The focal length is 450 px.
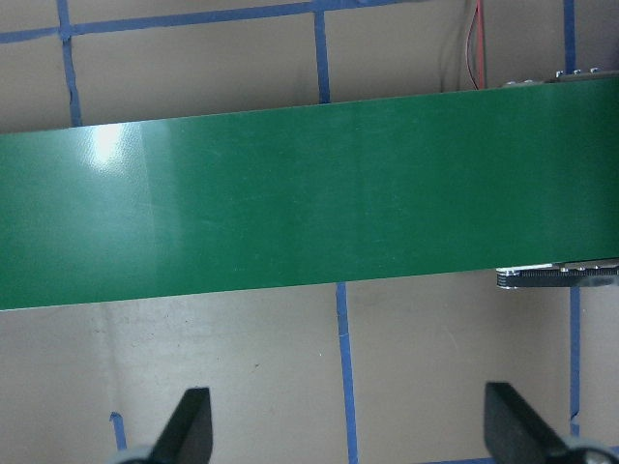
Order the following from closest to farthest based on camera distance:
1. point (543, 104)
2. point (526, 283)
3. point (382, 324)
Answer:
point (543, 104), point (526, 283), point (382, 324)

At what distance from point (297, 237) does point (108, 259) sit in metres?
0.16

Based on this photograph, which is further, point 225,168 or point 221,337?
point 221,337

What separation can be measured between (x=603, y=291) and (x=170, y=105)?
0.47m

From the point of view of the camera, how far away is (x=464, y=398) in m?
0.47

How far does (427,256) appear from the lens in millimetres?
377

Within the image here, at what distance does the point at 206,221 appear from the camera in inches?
14.69

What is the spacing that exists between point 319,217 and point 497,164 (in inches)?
5.97

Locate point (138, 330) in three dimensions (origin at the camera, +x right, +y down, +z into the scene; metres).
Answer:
(-0.178, 0.101, 0.463)

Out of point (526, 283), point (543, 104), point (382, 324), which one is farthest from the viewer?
point (382, 324)

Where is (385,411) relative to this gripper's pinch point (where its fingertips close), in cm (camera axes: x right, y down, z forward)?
(6.6, 13.2, 31.5)

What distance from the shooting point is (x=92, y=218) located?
0.37 metres

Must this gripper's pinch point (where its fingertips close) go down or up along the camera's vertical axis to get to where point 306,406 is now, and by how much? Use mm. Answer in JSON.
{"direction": "down", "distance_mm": 127}

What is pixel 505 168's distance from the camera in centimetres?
36.8

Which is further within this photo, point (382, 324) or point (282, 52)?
point (382, 324)

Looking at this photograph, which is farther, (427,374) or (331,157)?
(427,374)

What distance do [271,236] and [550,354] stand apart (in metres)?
0.32

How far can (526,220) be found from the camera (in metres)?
0.37

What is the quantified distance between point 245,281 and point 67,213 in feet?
0.52

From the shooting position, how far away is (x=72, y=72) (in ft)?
1.41

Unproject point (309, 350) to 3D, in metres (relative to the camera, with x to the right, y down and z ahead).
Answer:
(-0.003, 0.123, 0.466)

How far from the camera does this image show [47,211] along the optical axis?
0.37 metres

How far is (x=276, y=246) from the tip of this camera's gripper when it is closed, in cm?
22.4

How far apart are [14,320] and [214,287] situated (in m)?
0.24

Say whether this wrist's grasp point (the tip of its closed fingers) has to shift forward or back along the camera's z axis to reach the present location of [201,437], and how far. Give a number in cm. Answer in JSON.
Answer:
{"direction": "back", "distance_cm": 2.6}

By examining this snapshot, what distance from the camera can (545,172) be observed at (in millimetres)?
369

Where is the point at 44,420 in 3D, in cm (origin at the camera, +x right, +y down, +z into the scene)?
(-28.4, 20.0, 47.6)
